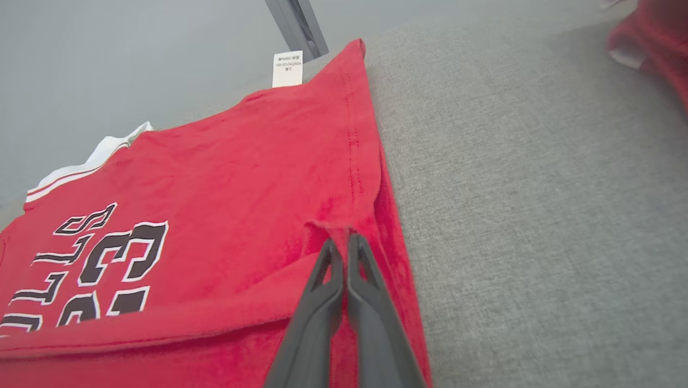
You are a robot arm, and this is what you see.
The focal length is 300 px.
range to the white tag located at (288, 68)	25.6 centimeters
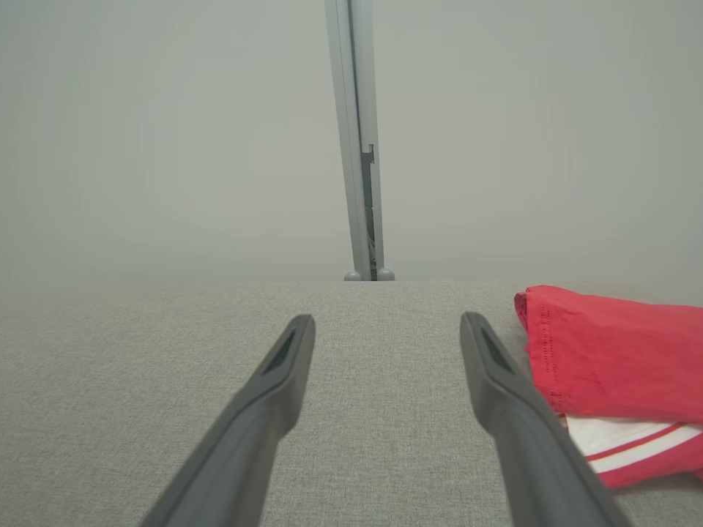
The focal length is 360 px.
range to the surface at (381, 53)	64.1 centimeters
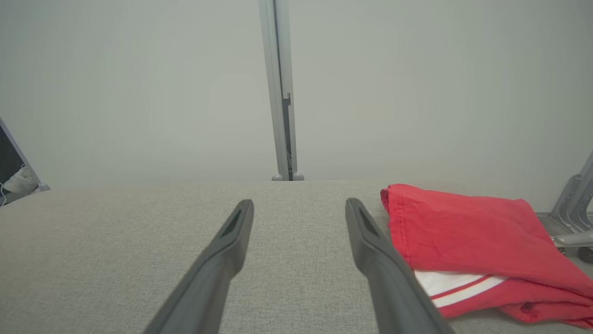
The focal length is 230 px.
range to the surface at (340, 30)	59.3 centimeters
